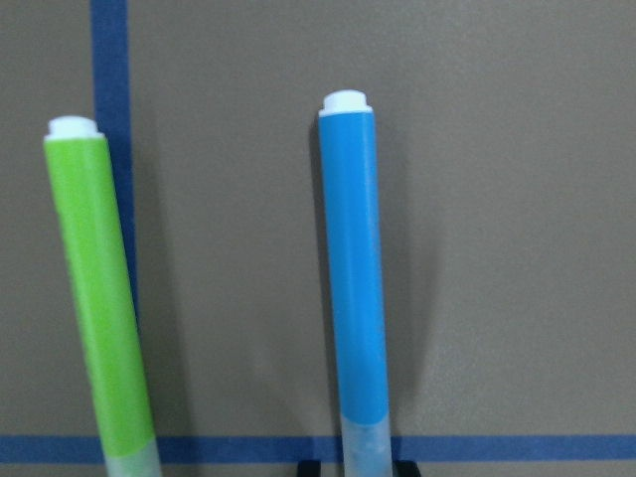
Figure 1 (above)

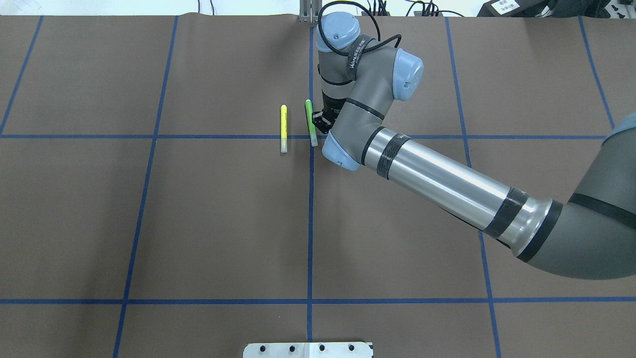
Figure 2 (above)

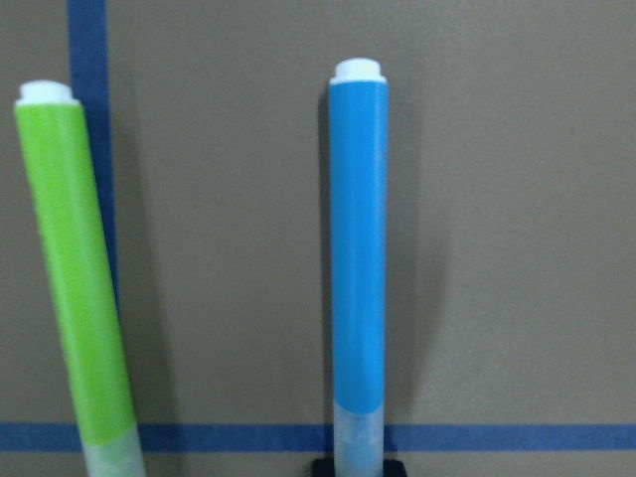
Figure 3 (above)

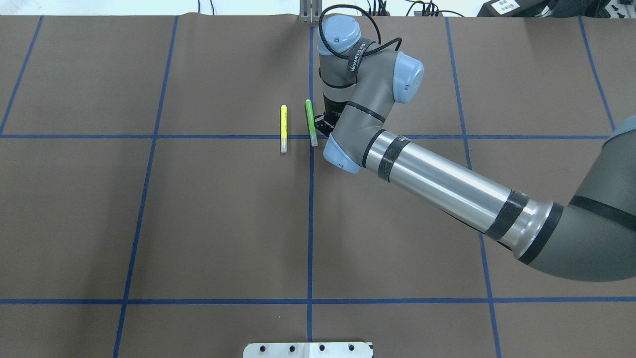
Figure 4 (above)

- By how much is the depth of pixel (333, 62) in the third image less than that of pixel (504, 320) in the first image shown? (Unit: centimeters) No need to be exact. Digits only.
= 2
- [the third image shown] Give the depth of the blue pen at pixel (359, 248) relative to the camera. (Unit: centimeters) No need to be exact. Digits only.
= 12
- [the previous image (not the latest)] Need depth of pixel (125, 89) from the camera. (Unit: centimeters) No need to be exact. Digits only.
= 13
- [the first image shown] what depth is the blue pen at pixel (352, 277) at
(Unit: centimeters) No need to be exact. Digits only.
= 13
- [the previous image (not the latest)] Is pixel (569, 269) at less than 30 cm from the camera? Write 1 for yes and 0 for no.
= 1
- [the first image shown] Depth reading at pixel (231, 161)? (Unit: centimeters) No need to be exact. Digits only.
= 14
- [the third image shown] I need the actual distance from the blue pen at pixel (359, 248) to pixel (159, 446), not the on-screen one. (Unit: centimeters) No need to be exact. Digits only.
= 9
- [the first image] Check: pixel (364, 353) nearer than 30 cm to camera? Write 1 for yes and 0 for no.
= 1
